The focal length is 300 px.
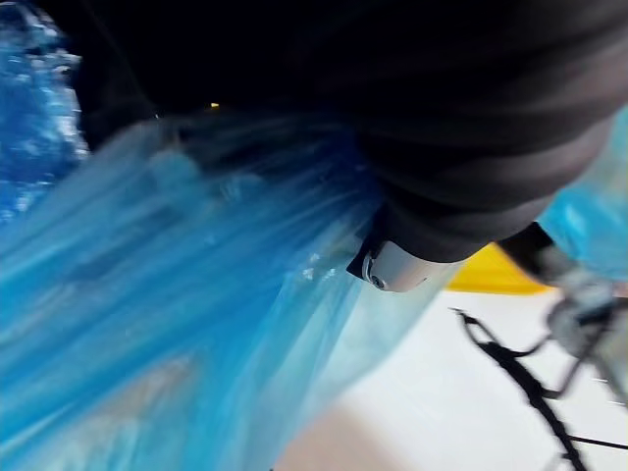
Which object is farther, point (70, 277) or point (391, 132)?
point (70, 277)

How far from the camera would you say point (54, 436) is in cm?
11.7

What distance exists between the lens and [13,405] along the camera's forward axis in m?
0.11

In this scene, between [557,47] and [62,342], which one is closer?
[557,47]

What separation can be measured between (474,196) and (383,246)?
3.4cm

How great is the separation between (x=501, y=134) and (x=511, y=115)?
13mm

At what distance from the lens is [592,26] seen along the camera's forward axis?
0.129ft

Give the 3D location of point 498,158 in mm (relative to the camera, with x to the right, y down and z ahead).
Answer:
(36, -18, 61)

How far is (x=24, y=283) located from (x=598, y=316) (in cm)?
37.5

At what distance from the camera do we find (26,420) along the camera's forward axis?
109 mm

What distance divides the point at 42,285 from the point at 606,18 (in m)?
0.17

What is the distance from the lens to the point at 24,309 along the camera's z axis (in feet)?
0.35

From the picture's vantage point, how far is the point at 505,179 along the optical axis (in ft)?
0.20

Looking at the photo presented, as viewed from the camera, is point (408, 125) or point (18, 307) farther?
point (18, 307)

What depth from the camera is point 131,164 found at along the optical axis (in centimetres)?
13.0

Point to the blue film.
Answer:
(147, 325)

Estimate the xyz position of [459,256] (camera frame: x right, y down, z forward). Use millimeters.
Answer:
(40, 3, 85)

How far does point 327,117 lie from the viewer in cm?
9.2
